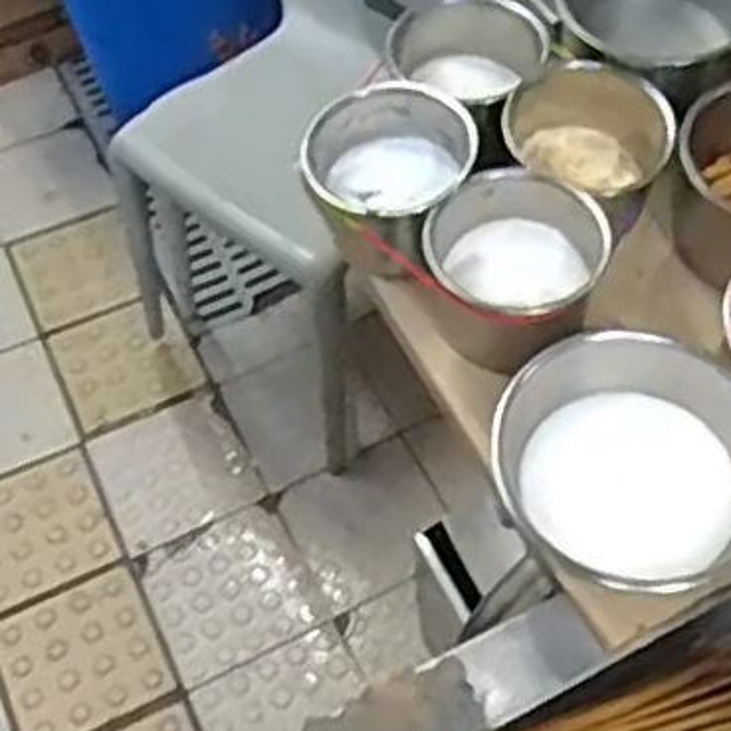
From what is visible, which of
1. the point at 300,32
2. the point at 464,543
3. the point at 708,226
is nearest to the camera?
the point at 708,226

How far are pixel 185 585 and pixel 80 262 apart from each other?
557mm

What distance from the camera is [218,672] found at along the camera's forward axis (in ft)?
4.967

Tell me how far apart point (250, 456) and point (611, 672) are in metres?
1.009

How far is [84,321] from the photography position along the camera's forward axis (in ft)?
5.920

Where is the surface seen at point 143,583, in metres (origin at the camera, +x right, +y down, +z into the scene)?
(-0.279, 0.274, 1.570)

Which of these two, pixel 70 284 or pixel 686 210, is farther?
pixel 70 284

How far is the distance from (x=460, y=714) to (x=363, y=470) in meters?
0.932

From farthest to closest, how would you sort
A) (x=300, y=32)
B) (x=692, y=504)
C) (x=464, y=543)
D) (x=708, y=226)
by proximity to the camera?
(x=300, y=32) → (x=464, y=543) → (x=708, y=226) → (x=692, y=504)

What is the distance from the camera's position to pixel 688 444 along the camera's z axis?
0.734 metres

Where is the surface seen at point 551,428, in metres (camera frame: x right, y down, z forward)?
(0.117, 0.040, 0.755)

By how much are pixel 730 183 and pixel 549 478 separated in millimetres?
276

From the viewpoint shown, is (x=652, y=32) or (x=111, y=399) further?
(x=111, y=399)

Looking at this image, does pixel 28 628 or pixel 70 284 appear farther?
pixel 70 284

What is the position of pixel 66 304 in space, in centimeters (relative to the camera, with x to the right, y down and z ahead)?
(-43.9, -9.2, 181.0)

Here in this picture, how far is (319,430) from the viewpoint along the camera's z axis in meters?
1.608

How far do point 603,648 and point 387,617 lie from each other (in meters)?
0.836

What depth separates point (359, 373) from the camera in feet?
5.315

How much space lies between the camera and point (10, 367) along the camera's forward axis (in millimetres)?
1776

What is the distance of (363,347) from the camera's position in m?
1.612

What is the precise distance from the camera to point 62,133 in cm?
198.6

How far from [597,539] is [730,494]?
8.5 cm

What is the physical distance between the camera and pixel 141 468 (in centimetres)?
164.6
